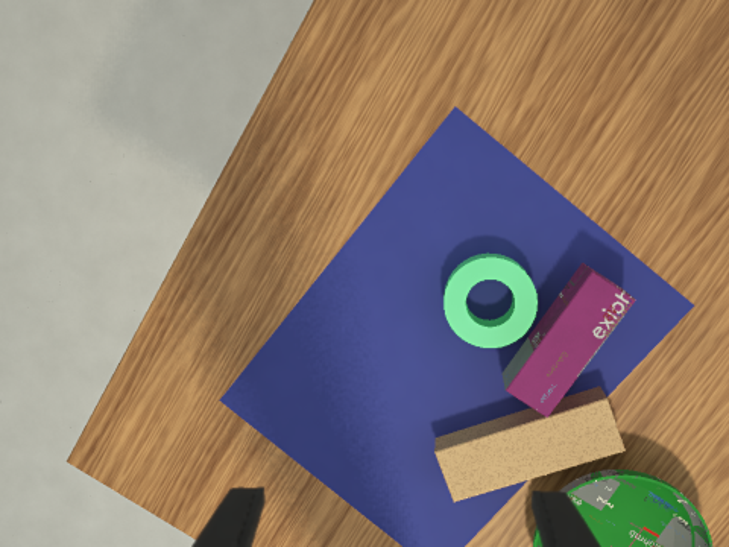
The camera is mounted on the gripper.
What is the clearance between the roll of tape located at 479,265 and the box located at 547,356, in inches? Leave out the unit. 0.3
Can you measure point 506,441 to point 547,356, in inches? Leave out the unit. 2.7
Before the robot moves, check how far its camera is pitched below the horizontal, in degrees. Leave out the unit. 77
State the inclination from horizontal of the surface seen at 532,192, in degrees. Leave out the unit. 0
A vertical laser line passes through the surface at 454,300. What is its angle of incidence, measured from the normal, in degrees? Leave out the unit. 0
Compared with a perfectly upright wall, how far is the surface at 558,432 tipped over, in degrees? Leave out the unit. 90
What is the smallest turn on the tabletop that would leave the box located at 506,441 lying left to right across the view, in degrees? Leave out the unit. 21
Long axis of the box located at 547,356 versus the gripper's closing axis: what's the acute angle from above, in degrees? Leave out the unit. 58
